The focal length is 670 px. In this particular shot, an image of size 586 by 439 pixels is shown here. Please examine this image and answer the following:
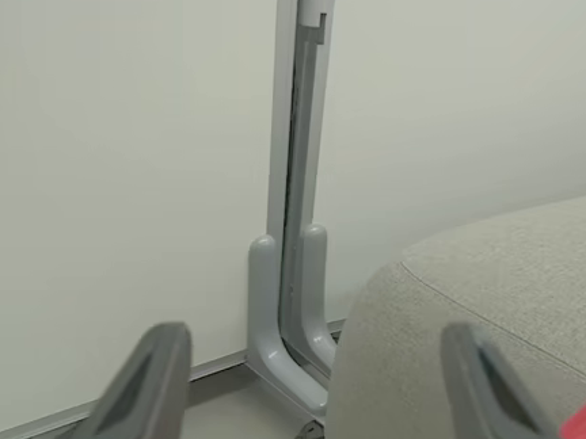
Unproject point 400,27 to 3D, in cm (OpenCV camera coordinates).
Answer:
(13.5, -23.7, 84.7)

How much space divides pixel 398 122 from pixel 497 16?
206mm

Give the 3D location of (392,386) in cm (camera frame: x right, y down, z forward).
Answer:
(8.4, 14.1, 54.2)

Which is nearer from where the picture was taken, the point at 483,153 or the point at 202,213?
the point at 202,213

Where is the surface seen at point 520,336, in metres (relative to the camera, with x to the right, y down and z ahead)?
(0.164, 0.084, 0.463)

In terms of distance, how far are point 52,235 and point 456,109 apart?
57.6 cm

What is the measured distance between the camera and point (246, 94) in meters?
0.760

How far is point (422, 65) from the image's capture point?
89.2cm

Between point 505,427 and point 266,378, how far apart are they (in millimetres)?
824

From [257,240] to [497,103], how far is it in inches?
17.12

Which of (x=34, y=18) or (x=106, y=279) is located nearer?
(x=34, y=18)

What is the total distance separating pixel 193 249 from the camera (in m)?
0.787

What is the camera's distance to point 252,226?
2.714 feet

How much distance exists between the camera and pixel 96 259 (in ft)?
2.367

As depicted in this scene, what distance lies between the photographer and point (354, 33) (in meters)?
0.813

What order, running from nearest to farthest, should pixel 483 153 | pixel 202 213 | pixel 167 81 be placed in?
1. pixel 167 81
2. pixel 202 213
3. pixel 483 153

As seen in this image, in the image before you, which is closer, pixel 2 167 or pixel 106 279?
pixel 2 167

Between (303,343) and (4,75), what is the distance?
510mm

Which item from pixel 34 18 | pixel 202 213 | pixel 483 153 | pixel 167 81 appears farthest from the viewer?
pixel 483 153

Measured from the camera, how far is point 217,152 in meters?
0.765

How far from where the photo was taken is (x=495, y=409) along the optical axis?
77 millimetres

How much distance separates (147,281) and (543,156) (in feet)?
2.329

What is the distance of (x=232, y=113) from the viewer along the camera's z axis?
2.487 ft
